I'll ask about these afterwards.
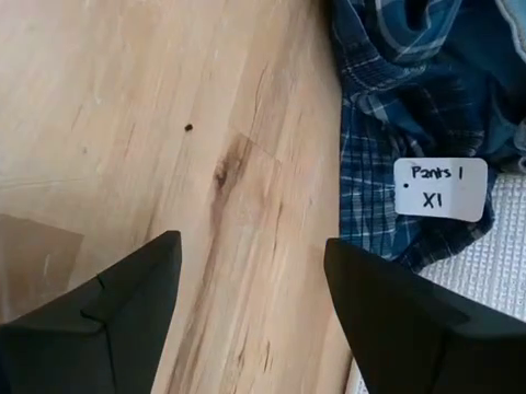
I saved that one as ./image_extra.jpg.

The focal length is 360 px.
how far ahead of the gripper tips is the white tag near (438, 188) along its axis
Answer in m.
approximately 0.096 metres

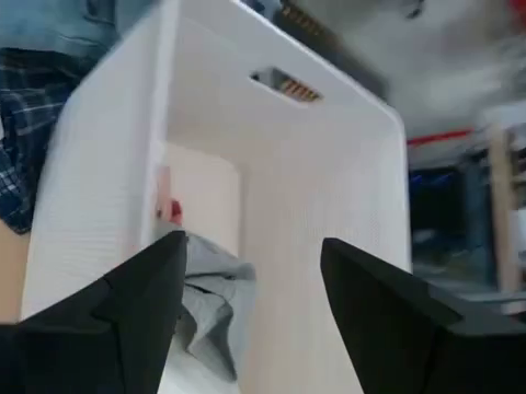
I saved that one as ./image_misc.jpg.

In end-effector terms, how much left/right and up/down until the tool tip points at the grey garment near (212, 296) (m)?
left by 0.019 metres, down by 0.174 metres

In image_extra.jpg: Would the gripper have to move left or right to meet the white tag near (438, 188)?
right

